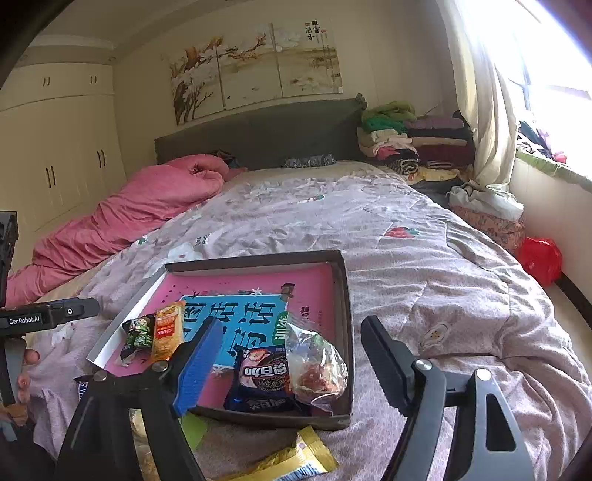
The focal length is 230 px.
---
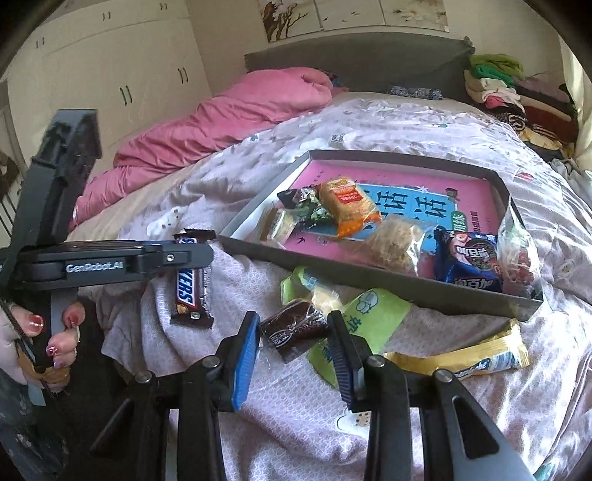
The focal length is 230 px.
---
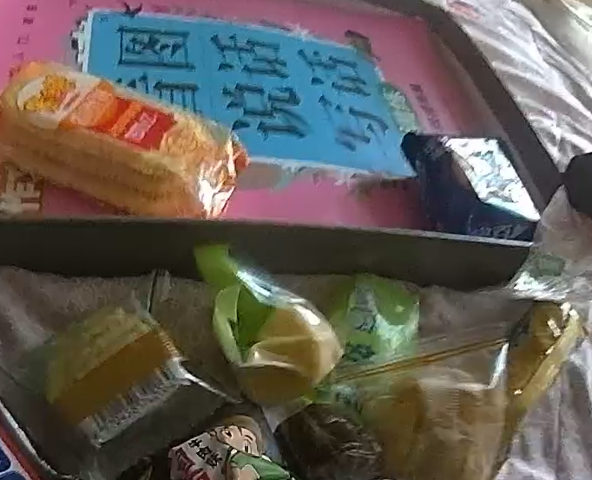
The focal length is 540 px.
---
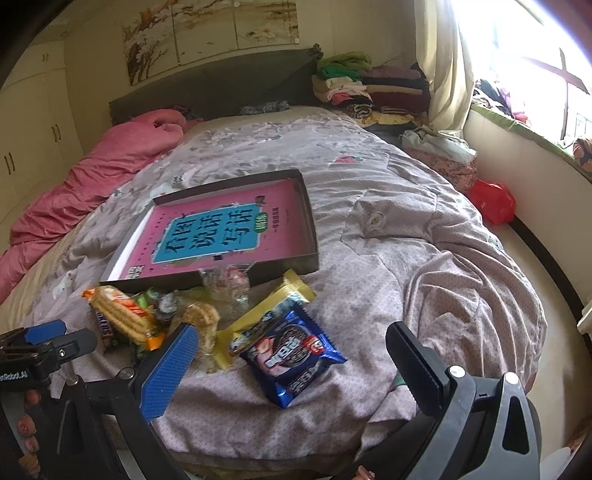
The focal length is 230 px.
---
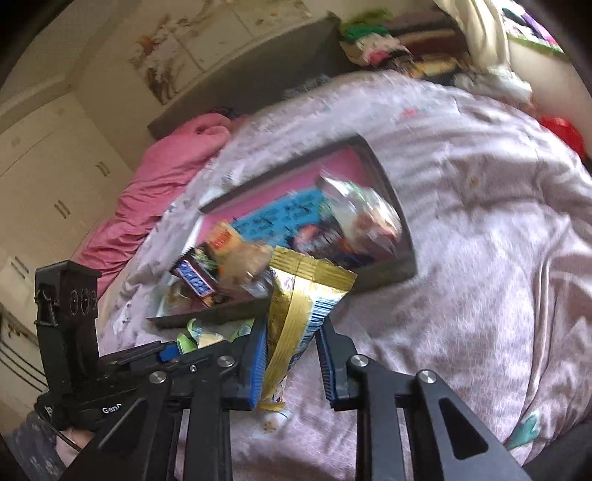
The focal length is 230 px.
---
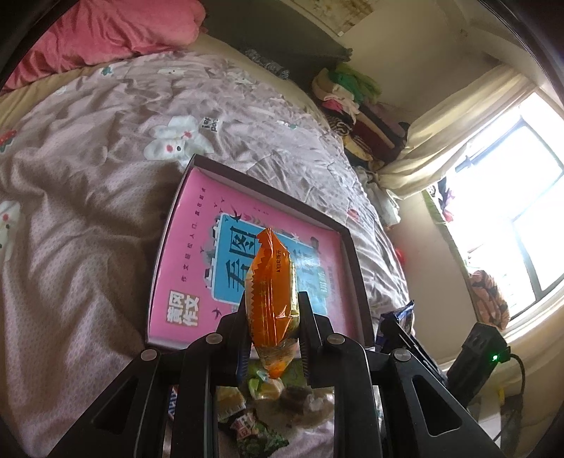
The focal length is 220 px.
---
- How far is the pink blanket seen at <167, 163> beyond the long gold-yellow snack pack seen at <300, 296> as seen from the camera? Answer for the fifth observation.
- 60.0 centimeters
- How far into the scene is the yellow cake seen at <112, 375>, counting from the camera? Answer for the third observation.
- 12.8 centimeters
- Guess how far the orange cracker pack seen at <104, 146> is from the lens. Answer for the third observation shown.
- 16.7 centimeters
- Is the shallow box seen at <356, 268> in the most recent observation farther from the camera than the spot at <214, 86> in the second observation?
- no
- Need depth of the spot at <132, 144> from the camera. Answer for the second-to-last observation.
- 200.3 centimeters
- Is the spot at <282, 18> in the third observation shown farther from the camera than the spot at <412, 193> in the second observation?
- yes
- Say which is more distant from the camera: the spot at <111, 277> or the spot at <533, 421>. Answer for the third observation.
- the spot at <533, 421>
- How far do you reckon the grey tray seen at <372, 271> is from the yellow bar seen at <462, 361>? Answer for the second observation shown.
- 8.9 centimeters
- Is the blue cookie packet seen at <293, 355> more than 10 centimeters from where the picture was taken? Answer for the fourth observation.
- yes
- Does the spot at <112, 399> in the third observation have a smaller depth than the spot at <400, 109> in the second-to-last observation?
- yes
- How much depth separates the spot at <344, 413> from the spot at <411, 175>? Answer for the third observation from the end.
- 24.8 centimeters
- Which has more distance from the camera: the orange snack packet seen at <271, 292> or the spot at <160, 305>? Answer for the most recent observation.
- the spot at <160, 305>
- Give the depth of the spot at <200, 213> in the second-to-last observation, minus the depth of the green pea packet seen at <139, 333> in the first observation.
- 16.9 centimeters
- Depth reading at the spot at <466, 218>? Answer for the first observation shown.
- 105.0 centimeters
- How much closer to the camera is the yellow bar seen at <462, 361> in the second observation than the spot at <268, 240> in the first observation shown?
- 36.8 centimeters
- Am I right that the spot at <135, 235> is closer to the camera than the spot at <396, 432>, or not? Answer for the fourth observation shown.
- no
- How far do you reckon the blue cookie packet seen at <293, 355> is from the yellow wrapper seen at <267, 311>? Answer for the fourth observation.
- 5.1 centimeters
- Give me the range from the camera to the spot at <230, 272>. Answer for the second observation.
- 19.6 centimeters
